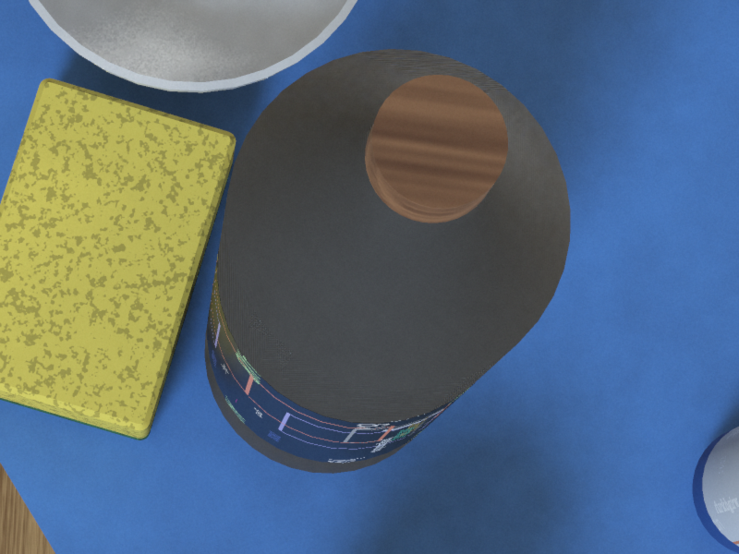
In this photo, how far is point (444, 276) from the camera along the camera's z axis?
0.508 m

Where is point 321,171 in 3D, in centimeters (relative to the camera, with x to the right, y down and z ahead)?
(-1.1, -2.5, 50.9)

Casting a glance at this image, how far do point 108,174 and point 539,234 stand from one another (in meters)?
0.253

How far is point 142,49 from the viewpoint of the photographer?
0.777m

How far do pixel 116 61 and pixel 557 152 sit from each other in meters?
0.165

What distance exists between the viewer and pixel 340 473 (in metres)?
0.769

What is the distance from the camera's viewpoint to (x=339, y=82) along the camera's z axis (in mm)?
534

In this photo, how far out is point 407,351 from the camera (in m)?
0.529

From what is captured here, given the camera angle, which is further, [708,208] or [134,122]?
[708,208]

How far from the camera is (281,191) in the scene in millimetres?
523

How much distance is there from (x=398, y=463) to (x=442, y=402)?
173 mm

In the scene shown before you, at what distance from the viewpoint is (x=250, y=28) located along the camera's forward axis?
788 mm

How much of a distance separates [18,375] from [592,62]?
24.3 centimetres

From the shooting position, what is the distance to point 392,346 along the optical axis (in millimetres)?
528

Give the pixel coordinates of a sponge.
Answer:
(102, 253)

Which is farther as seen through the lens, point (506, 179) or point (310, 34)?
point (310, 34)

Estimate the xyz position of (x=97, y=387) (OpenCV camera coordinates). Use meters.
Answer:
(-0.092, 0.037, 0.732)

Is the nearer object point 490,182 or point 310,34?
point 490,182
